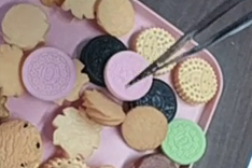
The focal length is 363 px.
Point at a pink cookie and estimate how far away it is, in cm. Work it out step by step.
Position in the image: (127, 74)
Opposite edges: (119, 53), (135, 99)
Apparent span = sqrt((135 - 119)^2 + (99 - 53)^2) = 49 px
Real span ≈ 4.3 cm
Distance = focal length * real span / apparent span = 363 * 4.3 / 49 = 31.9 cm
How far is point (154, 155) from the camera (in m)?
0.316
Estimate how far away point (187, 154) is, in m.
0.333
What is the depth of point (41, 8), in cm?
30.9
